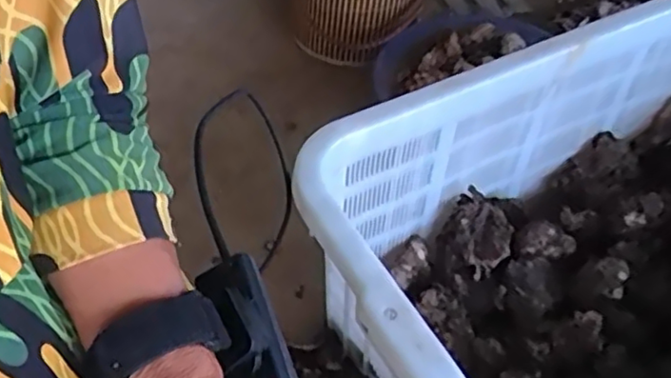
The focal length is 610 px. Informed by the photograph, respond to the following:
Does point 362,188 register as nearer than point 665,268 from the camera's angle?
Yes

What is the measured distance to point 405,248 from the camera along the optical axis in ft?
2.399

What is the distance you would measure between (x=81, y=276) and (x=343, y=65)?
822mm

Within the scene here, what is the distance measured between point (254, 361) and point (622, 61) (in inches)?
23.88

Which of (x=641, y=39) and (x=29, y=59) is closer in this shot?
(x=29, y=59)

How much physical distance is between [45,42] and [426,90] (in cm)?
40.2

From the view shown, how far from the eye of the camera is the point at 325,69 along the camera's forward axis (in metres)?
1.048

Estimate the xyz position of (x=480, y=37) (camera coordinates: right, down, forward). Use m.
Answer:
(0.213, -0.234, 1.006)

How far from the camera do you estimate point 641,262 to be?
719 mm

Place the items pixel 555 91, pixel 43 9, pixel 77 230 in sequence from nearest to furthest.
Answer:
1. pixel 43 9
2. pixel 77 230
3. pixel 555 91

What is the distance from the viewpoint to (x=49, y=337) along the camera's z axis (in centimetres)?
24.1

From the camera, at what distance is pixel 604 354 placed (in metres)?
0.678

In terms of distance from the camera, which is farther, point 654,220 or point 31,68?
point 654,220

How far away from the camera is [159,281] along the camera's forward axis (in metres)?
0.257

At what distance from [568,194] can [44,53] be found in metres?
0.680

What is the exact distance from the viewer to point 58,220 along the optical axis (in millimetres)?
258

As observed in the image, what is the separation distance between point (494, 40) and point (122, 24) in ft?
2.641

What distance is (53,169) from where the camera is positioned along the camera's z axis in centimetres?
26.0

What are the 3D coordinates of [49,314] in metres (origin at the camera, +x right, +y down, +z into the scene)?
(-0.122, 0.054, 0.244)

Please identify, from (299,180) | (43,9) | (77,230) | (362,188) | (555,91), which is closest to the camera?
(43,9)

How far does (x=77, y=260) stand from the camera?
0.255 m

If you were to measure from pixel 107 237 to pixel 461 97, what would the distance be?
1.409ft

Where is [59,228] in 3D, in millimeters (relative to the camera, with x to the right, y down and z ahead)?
(-123, 18, 258)
